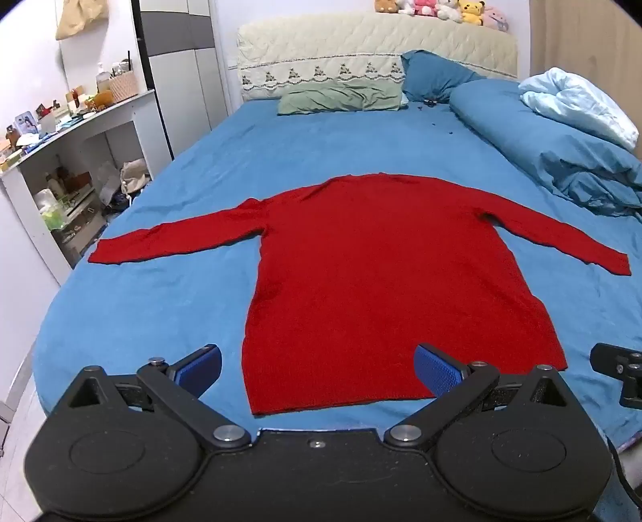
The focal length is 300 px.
### How far is the spot at pixel (307, 298) to the spot at pixel (157, 321) in m?
0.234 meters

### Check: the spot at pixel (400, 60) nearer than 0.78 meters to camera? Write 1 for yes and 0 for no.
0

### camera to the spot at pixel (358, 43) distance pls
Measure in m.
1.307 meters

### Compute the depth of the spot at pixel (307, 298) in camera coordinates. Measure in m.
0.411 meters

### Guess how far the spot at pixel (157, 321) is from the lens. Measure in m.
0.400 meters

